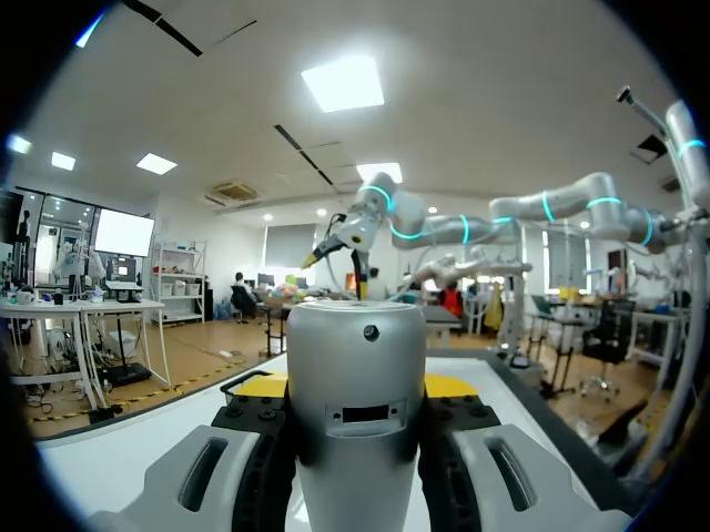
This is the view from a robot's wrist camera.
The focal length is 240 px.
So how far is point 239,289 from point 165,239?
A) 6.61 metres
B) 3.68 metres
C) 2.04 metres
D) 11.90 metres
C
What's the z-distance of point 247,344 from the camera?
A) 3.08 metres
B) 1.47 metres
A
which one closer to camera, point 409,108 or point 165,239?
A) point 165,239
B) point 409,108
B
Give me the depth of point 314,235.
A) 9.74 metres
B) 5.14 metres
B
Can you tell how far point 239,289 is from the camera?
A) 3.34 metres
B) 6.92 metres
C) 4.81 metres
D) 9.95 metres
C
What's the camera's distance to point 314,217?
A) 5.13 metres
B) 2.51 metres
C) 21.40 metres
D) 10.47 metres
A
